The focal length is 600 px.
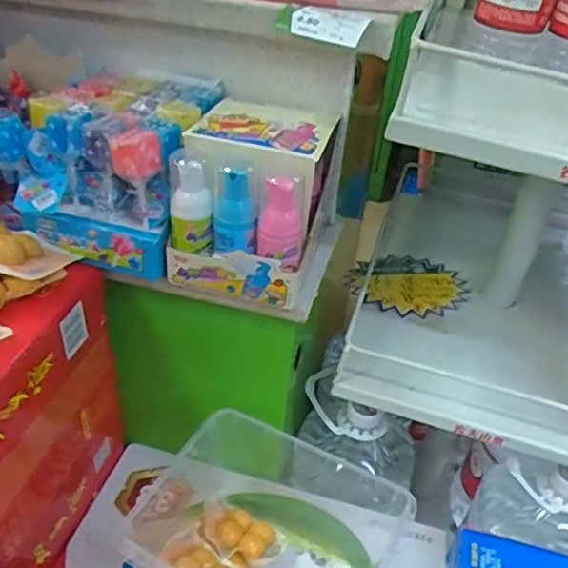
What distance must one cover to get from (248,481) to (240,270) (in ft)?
0.88

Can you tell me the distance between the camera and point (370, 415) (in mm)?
639

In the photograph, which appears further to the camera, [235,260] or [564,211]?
[564,211]

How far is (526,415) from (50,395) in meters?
0.43

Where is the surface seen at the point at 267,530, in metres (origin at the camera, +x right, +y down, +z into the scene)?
(-0.016, 0.235, 0.569)

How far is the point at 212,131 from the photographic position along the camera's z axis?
0.47 metres

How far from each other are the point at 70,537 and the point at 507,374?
48.1cm

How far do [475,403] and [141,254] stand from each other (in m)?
0.34

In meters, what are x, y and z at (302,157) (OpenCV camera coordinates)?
(0.014, -0.092, 0.437)

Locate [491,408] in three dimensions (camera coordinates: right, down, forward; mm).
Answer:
(197, 118, 569)

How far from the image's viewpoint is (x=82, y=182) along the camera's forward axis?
0.49 metres

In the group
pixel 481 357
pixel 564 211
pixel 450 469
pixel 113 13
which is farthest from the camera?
pixel 450 469

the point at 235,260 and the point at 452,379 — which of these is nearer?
the point at 235,260

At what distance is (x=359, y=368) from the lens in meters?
0.58

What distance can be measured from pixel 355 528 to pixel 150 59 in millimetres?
492

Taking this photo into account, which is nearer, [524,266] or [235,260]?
[235,260]

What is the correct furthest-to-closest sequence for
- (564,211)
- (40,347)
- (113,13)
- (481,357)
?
(564,211) > (481,357) > (113,13) > (40,347)

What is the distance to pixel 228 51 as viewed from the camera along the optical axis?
21.10 inches

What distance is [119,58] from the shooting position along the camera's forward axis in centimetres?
55.3

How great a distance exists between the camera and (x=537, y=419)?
563 millimetres

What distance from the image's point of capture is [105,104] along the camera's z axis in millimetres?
478

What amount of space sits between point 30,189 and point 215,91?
184mm

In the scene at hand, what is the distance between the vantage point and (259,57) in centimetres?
52.8
